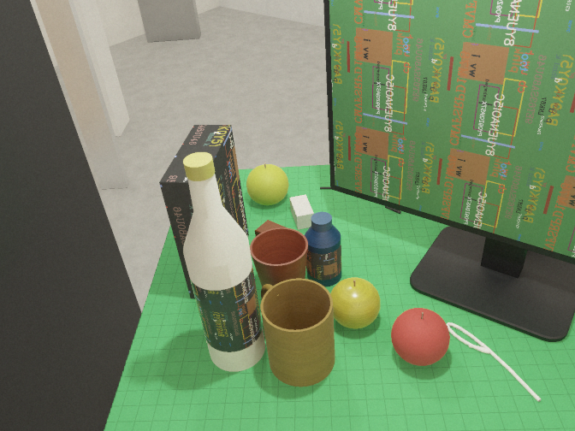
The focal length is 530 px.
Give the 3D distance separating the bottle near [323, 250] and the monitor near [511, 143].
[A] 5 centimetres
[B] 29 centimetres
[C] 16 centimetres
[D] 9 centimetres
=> [B] 29 centimetres
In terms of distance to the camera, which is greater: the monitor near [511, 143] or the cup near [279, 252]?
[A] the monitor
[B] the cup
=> [B] the cup
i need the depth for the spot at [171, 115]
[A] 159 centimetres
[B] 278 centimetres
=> [B] 278 centimetres
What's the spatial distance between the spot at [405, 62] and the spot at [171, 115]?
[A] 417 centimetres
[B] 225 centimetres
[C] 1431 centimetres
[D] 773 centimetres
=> [B] 225 centimetres
